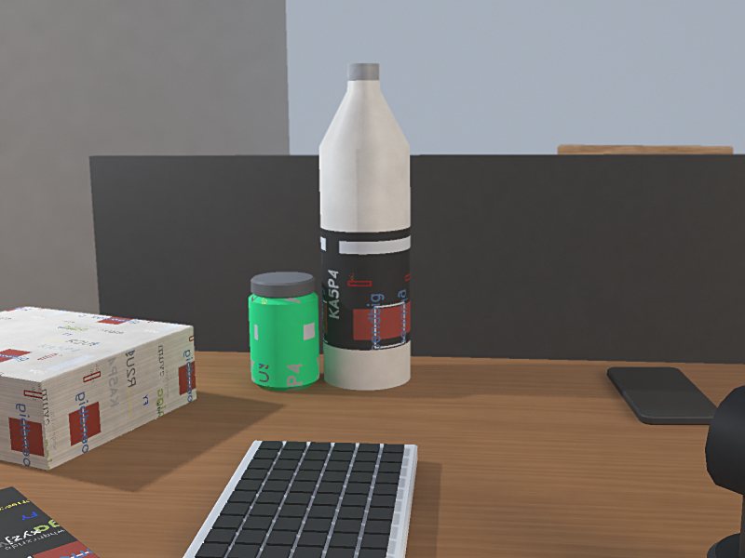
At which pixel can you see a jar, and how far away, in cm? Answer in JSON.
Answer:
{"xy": [284, 331], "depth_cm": 88.5}

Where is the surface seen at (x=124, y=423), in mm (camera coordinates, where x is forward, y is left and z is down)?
(788, 210, 123)

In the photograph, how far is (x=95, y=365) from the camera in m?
0.751

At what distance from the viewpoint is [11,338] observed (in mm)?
824

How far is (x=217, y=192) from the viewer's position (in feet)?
4.441

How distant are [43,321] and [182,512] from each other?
1.096ft

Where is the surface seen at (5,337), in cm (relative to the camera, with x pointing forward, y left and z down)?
(83.1, 32.8, 5.2)

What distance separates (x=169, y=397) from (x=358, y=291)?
7.88 inches

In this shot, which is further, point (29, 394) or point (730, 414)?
point (29, 394)

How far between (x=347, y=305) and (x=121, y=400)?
23.0cm

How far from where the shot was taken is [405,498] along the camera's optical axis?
2.053ft

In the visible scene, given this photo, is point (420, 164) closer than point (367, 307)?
No

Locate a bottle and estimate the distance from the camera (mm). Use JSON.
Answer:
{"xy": [365, 240], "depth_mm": 875}

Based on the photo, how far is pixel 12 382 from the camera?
2.337 ft

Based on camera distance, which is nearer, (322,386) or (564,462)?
(564,462)

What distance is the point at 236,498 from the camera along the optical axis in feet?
2.038

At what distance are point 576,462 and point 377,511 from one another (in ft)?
0.643

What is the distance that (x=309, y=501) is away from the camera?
2.033 feet

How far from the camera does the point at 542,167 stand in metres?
1.290
